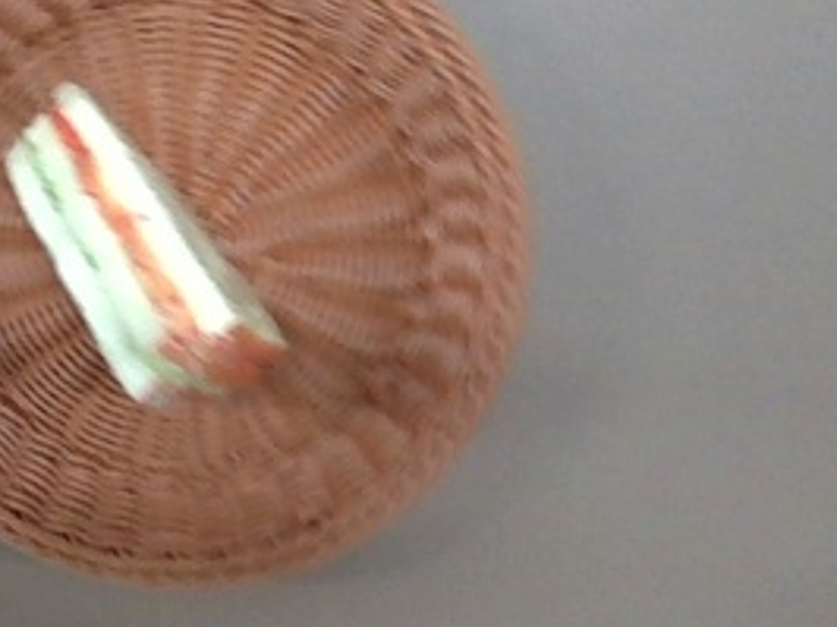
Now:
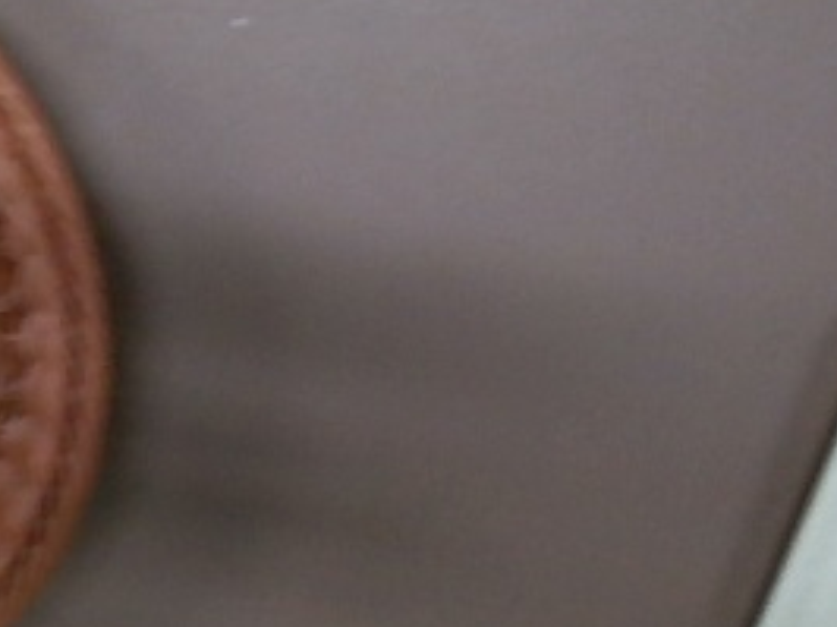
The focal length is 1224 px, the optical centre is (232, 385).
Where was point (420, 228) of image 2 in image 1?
[725, 103]
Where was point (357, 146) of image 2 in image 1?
[671, 44]
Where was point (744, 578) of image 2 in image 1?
out of view
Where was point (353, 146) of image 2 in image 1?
[668, 45]
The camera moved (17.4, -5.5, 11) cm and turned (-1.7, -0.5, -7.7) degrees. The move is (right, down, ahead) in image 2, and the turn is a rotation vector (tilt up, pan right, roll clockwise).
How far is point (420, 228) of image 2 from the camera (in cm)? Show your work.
Match in image 1: (725, 103)
Lens distortion: small
Without the rotation = (725, 103) rotated by (1.7, 0.5, 7.7) degrees = (777, 134)
Parallax in x = 777 − 420 = 357 px
Pixels from centre = 777 − 232 = 545 px
Depth = (focal length × move right − pixels from centre × move ahead) / parallax = (1224 × 17.4 − 545 × 11) / 357 = (21297.6 − 5995) / 357 = 15302.6 / 357 = 42.9 cm
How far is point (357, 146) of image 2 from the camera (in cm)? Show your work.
Match in image 1: (671, 44)
Lens distortion: small
Without the rotation = (671, 44) rotated by (1.7, 0.5, 7.7) degrees = (731, 67)
Parallax in x = 731 − 357 = 374 px
Pixels from centre = 731 − 232 = 499 px
Depth = (focal length × move right − pixels from centre × move ahead) / parallax = (1224 × 17.4 − 499 × 11) / 374 = (21297.6 − 5489) / 374 = 15808.6 / 374 = 42.3 cm
